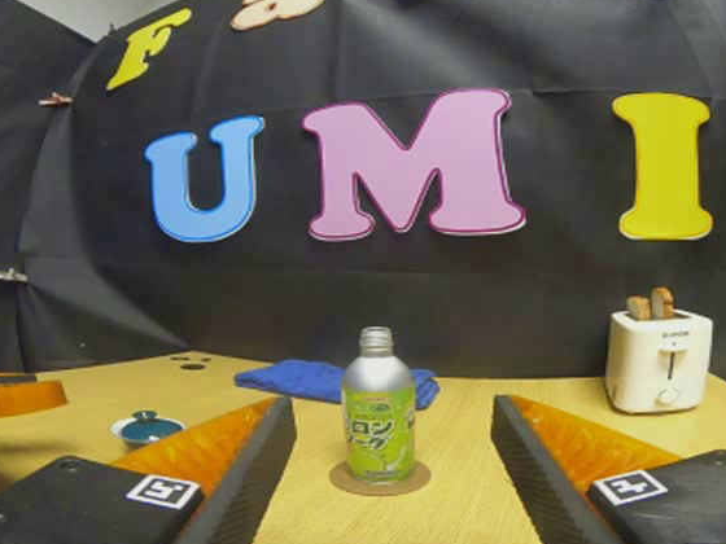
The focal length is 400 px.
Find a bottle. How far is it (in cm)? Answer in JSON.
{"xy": [379, 386], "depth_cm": 31.5}
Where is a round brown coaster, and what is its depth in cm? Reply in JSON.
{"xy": [419, 477], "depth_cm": 33.2}
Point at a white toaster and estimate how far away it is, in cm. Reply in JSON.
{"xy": [655, 347], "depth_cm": 41.5}
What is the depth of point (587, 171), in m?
0.552
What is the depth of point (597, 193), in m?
0.554
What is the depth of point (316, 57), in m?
0.638
